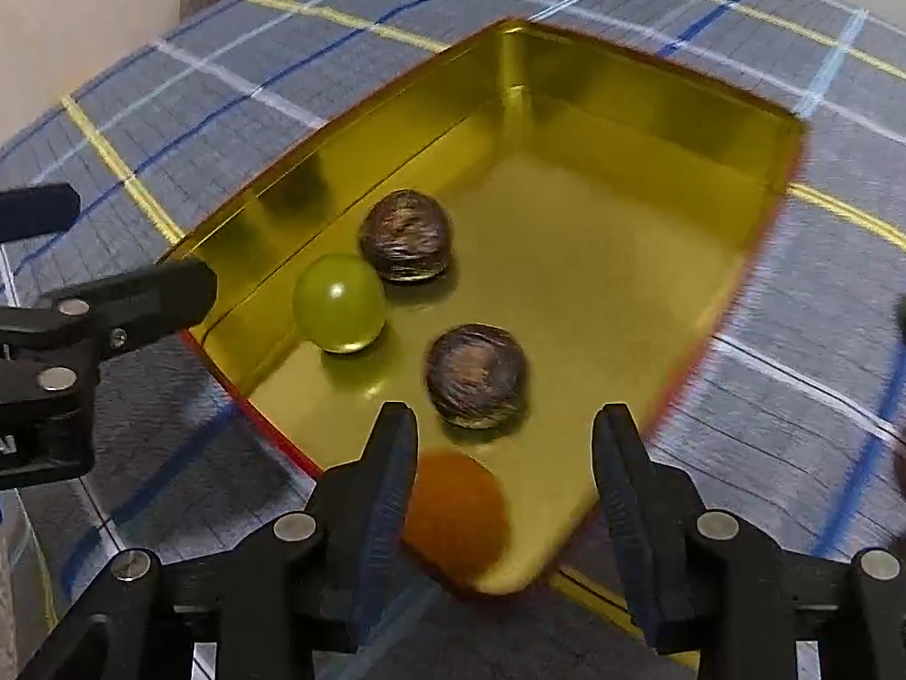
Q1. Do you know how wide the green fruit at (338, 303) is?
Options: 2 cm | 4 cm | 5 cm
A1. 4 cm

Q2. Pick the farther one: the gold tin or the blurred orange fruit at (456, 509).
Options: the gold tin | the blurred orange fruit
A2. the gold tin

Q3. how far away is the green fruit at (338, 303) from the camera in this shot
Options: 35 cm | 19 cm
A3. 19 cm

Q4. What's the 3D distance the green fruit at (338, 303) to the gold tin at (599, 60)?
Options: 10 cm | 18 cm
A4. 18 cm

